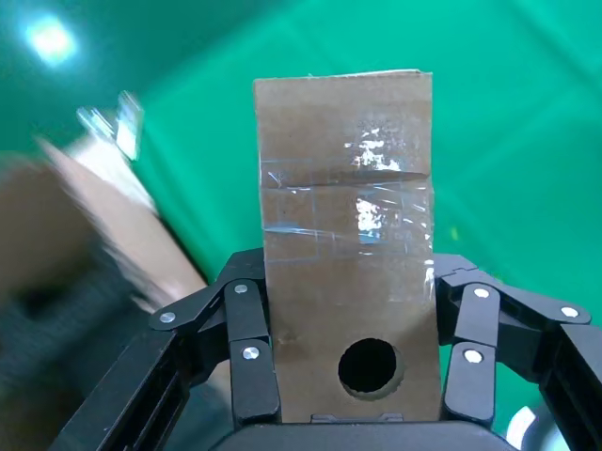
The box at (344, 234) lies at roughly 0.11 m from the camera.
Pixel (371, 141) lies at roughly 0.11 m from the camera.
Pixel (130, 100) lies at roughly 0.46 m from the camera.
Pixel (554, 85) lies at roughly 0.43 m from the camera.
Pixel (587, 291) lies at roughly 0.42 m from the camera.
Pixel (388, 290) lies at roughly 0.11 m from the camera.
